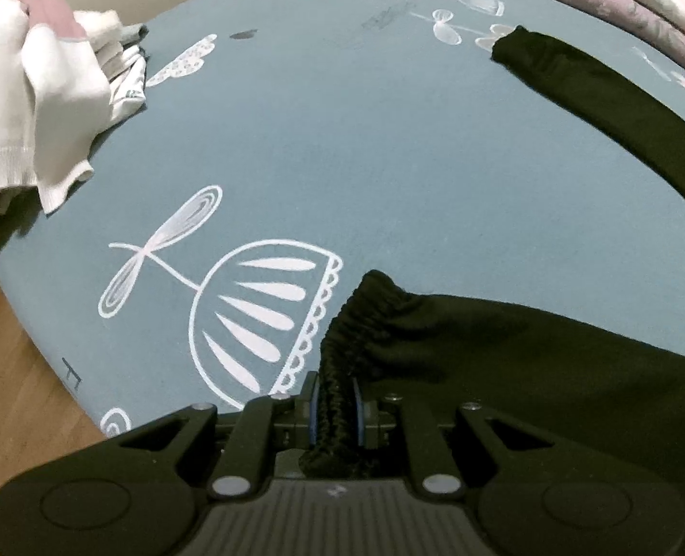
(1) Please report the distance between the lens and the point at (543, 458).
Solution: around 0.061 m
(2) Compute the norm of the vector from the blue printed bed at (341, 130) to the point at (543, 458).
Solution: around 0.260 m
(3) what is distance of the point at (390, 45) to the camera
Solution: around 0.344 m
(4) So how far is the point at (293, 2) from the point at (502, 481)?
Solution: around 0.643 m
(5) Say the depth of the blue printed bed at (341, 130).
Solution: around 0.266 m
